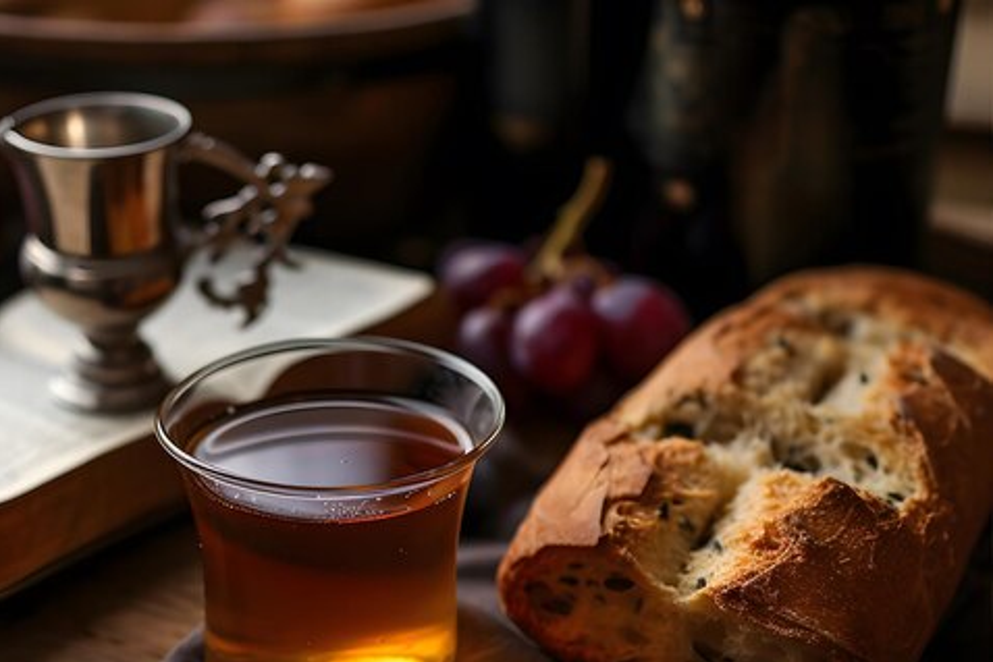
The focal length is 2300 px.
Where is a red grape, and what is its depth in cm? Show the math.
Position in the image: (555, 341)
Endpoints: (553, 395), (557, 289)
Size in pixels = √((557 − 553)² + (395 − 289)²) = 106 px
Real size ≈ 2.8 cm
Depth = focal length × real size / size in pixels = 2300 × 2.8 / 106 = 60.8 cm
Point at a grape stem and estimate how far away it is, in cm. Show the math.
Position in the image: (572, 218)
Endpoints: (539, 277), (605, 158)
Size in pixels = √((605 − 539)² + (277 − 158)²) = 136 px
Real size ≈ 3.9 cm
Depth = focal length × real size / size in pixels = 2300 × 3.9 / 136 = 66.0 cm
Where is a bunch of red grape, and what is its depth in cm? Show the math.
Position in the image: (559, 324)
Endpoints: (439, 281), (667, 351)
Size in pixels = √((667 − 439)² + (351 − 281)²) = 239 px
Real size ≈ 6.4 cm
Depth = focal length × real size / size in pixels = 2300 × 6.4 / 239 = 61.6 cm
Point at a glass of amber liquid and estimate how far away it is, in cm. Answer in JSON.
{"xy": [331, 521], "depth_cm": 48.3}
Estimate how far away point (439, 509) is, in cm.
49.4
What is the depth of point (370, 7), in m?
0.708
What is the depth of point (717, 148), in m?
0.630
